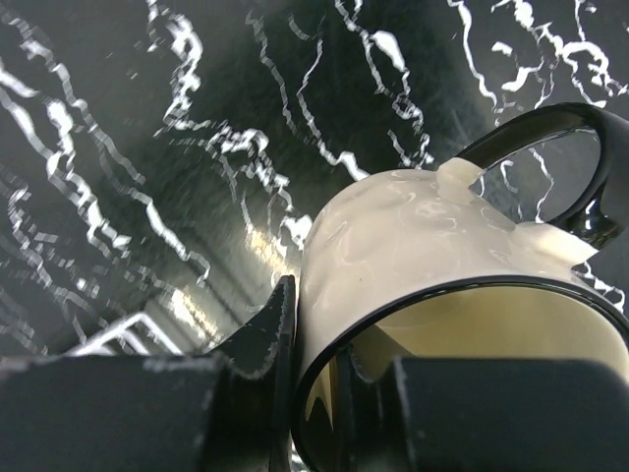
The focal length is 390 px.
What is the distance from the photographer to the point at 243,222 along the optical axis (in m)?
0.276

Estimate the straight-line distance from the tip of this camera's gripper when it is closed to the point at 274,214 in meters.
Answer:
0.131

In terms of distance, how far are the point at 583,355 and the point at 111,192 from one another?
0.953 feet

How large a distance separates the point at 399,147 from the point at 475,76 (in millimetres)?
60

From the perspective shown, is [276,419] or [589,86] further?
[589,86]

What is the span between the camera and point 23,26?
244 mm

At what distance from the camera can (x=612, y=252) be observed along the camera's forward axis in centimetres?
25.6

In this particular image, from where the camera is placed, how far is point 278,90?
0.242 m

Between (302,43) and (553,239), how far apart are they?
0.195 meters

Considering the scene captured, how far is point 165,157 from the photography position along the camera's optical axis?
0.265 m

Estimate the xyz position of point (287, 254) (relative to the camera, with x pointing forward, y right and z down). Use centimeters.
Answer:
(28.1, -2.2, 1.0)

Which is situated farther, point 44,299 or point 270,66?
point 44,299

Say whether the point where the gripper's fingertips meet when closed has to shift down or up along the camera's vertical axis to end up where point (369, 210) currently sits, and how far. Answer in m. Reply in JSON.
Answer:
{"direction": "up", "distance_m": 0.028}

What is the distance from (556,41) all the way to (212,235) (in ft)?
0.815

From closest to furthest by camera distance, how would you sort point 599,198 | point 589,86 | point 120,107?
point 599,198 < point 589,86 < point 120,107

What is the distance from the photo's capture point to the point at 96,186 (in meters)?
0.278

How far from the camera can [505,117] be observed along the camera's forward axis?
23.4 centimetres

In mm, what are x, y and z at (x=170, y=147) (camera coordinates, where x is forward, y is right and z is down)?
(262, -101, -63)

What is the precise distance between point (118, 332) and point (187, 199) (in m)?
0.139

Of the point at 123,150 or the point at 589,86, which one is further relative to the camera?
the point at 123,150

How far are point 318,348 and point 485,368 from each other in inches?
2.29

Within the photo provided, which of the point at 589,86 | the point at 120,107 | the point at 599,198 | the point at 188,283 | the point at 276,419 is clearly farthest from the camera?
the point at 188,283

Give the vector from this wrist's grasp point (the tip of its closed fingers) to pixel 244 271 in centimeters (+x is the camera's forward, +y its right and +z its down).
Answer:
(14.1, -5.4, 0.4)

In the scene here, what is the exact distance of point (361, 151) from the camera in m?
0.250

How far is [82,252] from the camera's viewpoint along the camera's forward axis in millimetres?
299

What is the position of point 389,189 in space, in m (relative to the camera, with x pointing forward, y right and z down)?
(0.126, 0.023, -0.017)

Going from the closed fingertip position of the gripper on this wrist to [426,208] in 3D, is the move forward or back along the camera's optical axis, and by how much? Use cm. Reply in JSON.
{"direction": "back", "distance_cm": 4.2}
